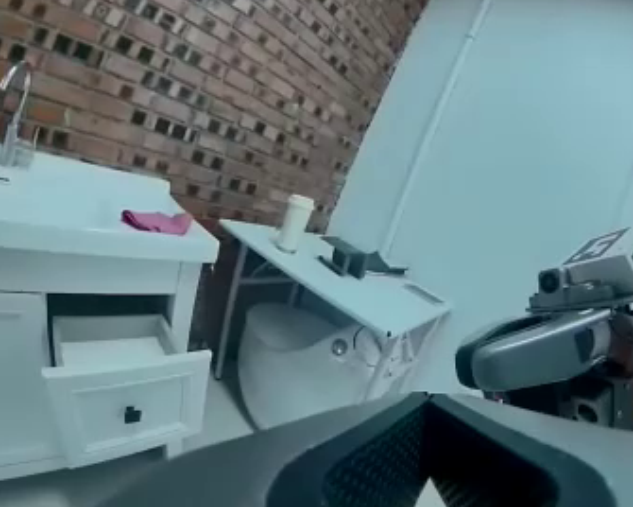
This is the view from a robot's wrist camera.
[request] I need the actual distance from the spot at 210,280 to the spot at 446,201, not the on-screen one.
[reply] Around 4.4 feet.
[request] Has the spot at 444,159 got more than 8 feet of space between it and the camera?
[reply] no
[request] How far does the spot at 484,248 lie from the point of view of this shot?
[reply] Depth: 4.2 feet.
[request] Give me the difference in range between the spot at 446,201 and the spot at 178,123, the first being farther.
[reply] My estimate is 0.8 feet.
